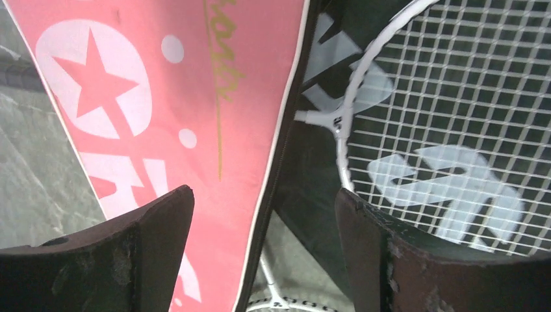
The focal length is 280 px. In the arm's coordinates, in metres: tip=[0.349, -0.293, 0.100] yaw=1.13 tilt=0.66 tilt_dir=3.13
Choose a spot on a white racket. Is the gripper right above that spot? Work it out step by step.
White racket: pixel (444, 147)
Spot straight below the gripper: (299, 151)
Error right in the picture ≈ 0.101 m
Error up in the picture ≈ 0.012 m
Picture right, in the arm's axes = (cos(yaw), sin(yaw)) = (cos(1.13), sin(1.13)) = (0.427, 0.904)
Picture up, in the arm's axes = (-sin(yaw), cos(yaw)) = (-0.904, 0.427)
Move = error right * picture right + error up * picture up = 0.101 * (0.427, 0.904) + 0.012 * (-0.904, 0.427) = (0.032, 0.096) m
Goal = tip + move = (0.349, -0.293) + (0.032, 0.096) = (0.381, -0.197) m
Distance to move = sqrt(0.032^2 + 0.096^2) = 0.101 m
Lined up (within 0.02 m)? 0.101 >= 0.02, so no
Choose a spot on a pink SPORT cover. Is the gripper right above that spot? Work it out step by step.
Pink SPORT cover: pixel (167, 71)
Spot straight below the gripper: (299, 151)
Error right in the picture ≈ -0.084 m
Error up in the picture ≈ 0.060 m
Picture right, in the arm's axes = (cos(yaw), sin(yaw)) = (cos(1.13), sin(1.13)) = (0.427, 0.904)
Picture up, in the arm's axes = (-sin(yaw), cos(yaw)) = (-0.904, 0.427)
Move = error right * picture right + error up * picture up = -0.084 * (0.427, 0.904) + 0.060 * (-0.904, 0.427) = (-0.090, -0.050) m
Goal = tip + move = (0.349, -0.293) + (-0.090, -0.050) = (0.259, -0.343) m
Distance to move = sqrt((-0.090)^2 + (-0.050)^2) = 0.103 m
Lined up (within 0.02 m)? 0.103 >= 0.02, so no
